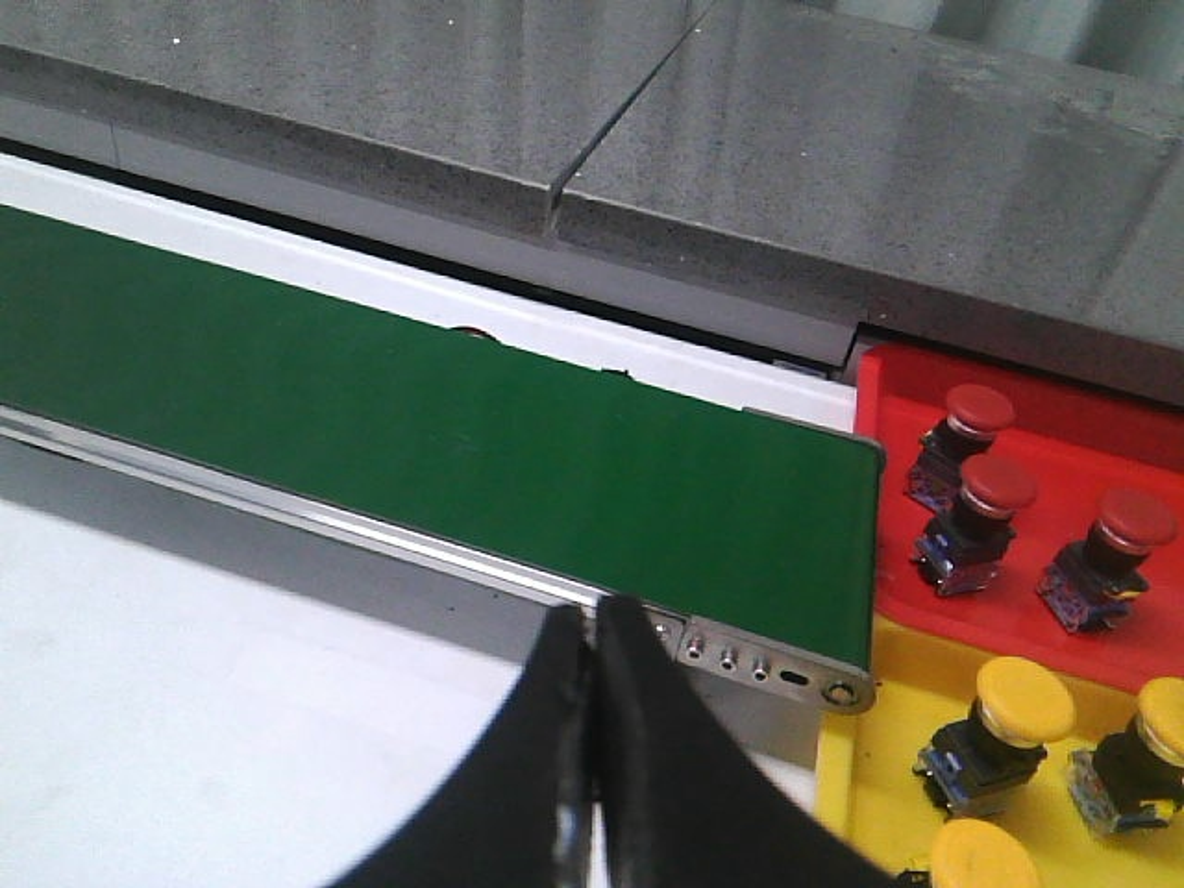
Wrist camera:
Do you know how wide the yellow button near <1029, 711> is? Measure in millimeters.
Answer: In reality, the yellow button near <1029, 711> is 36 millimeters wide.
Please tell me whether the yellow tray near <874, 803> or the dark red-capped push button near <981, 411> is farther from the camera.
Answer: Looking at the yellow tray near <874, 803> and the dark red-capped push button near <981, 411>, the one further back is the dark red-capped push button.
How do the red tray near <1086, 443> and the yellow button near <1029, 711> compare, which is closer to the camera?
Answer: Weighing the red tray near <1086, 443> against the yellow button near <1029, 711> for camera distance, the nearer is the yellow button.
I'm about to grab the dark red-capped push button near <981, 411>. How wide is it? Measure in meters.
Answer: To grasp the dark red-capped push button near <981, 411>, the gripper must open about 0.035 meters.
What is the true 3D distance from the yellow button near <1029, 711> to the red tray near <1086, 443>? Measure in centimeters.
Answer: The direct distance between the yellow button near <1029, 711> and the red tray near <1086, 443> works out to 32.3 centimeters.
